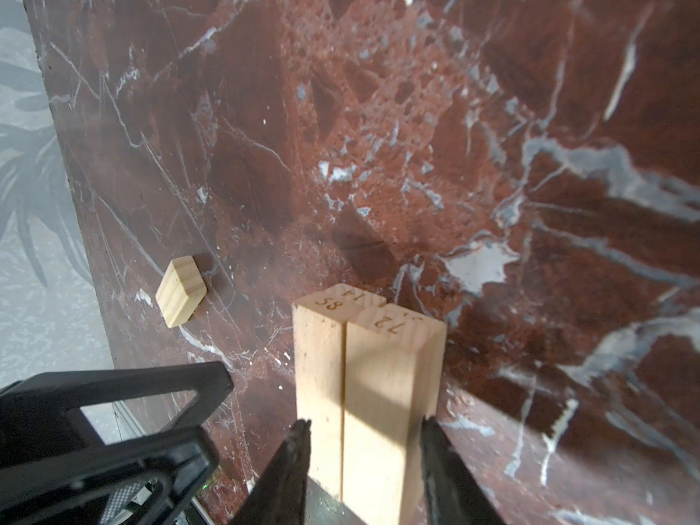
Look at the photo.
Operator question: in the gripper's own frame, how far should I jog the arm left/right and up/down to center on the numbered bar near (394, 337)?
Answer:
0.4in to the right and 1.2in up
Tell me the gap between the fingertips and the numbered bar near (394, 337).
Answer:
1.3in
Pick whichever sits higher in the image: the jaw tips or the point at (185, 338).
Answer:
the point at (185, 338)
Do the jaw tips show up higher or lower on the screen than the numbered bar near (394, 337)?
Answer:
lower
